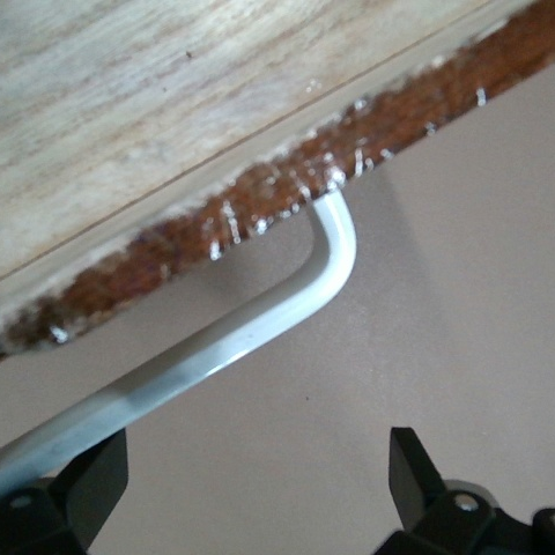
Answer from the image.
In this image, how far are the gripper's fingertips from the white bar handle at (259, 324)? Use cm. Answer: 7.1 cm
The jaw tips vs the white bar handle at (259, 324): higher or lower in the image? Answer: lower
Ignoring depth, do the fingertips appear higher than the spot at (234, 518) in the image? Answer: yes
